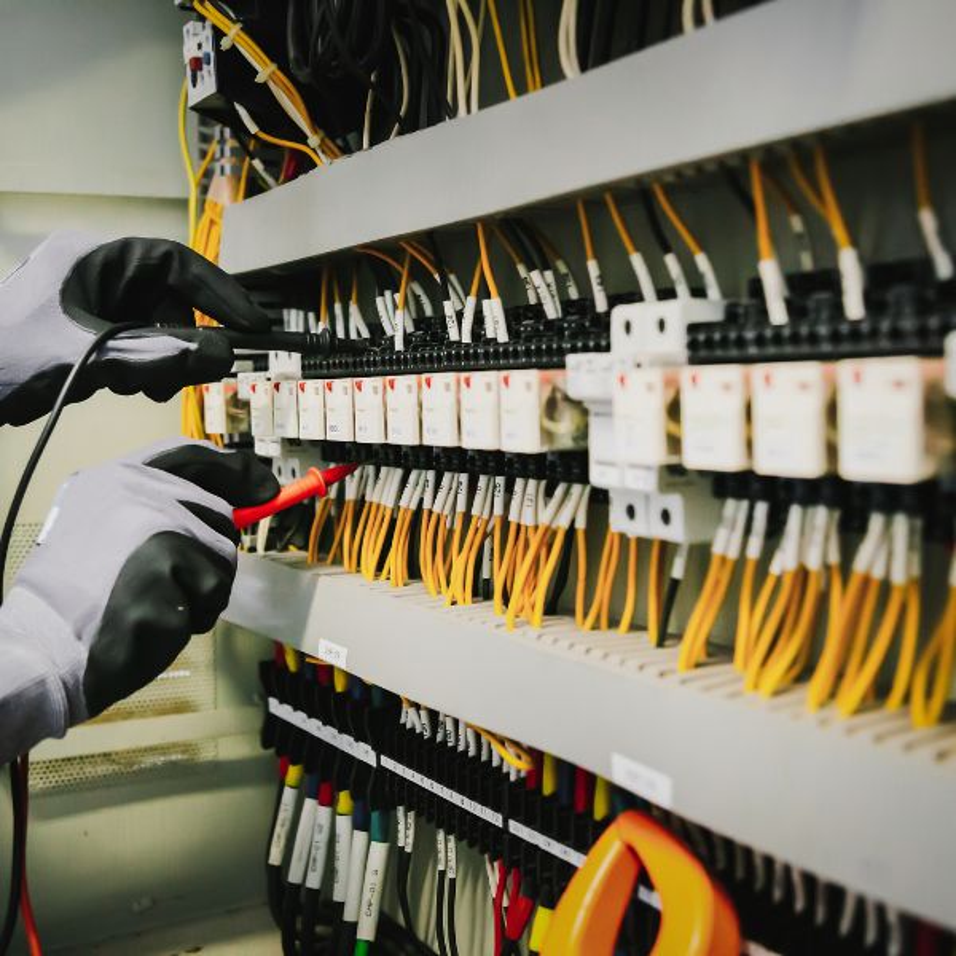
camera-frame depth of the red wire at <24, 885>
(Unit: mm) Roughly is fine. 973 millimeters
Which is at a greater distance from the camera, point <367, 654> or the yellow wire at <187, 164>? the yellow wire at <187, 164>
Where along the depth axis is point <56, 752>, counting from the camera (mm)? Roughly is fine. 1323 millimeters
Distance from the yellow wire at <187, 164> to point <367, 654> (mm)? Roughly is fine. 531 millimeters
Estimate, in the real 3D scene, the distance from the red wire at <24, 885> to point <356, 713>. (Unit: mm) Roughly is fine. 334 millimeters
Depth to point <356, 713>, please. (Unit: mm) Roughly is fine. 1233 millimeters
